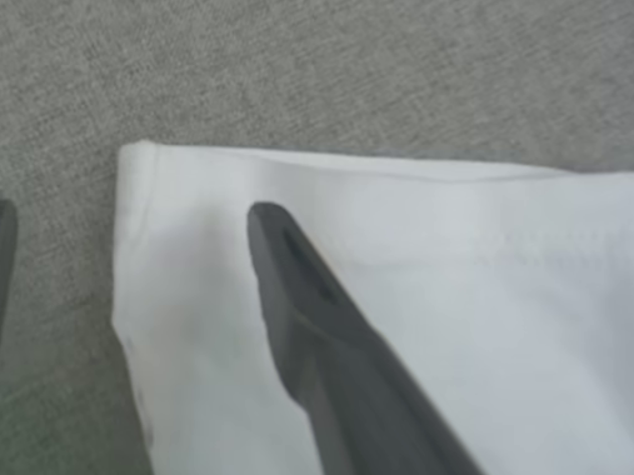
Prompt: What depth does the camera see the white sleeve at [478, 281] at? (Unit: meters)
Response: 0.134 meters, roughly.

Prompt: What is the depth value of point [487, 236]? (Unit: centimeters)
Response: I'd say 13.5 centimeters.

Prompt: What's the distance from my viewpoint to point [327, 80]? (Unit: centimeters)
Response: Maybe 13.0 centimeters.

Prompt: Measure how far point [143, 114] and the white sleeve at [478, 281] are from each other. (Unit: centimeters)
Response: I'd say 7.4 centimeters.

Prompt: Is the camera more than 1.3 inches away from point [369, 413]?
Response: yep

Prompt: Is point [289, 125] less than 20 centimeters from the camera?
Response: yep

